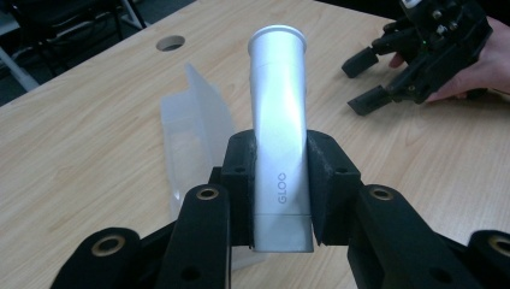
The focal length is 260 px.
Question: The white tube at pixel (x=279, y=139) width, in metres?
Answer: 0.020 metres.

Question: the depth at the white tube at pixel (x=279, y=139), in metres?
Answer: 0.100 metres.

